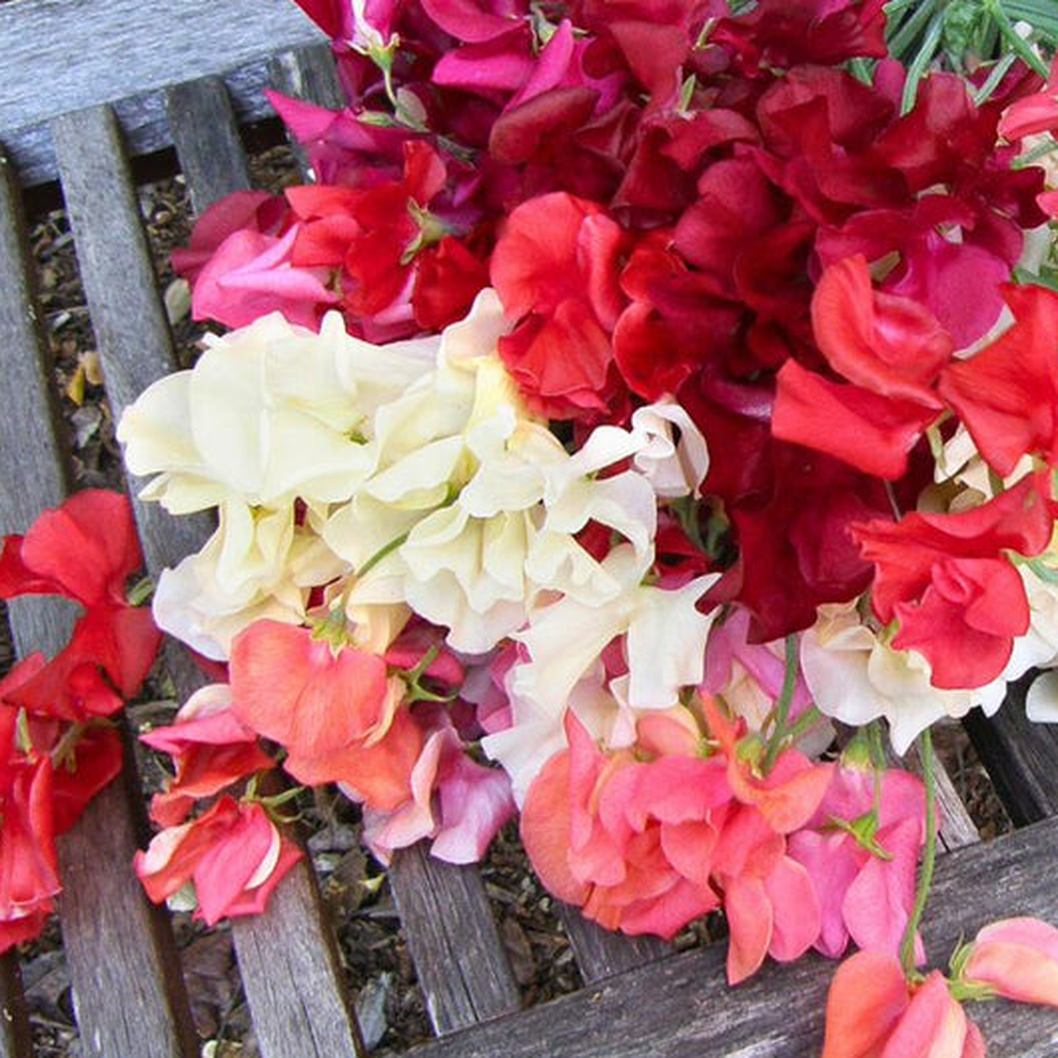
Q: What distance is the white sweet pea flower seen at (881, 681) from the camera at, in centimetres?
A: About 45.2 centimetres.
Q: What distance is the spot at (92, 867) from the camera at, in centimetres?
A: About 49.7 centimetres.
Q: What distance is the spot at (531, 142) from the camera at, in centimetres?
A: About 45.4 centimetres.
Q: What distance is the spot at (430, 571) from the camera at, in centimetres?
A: About 44.0 centimetres.
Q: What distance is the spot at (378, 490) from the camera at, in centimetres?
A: About 43.6 centimetres.
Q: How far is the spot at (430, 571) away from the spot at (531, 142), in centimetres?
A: Just about 8.1 centimetres.
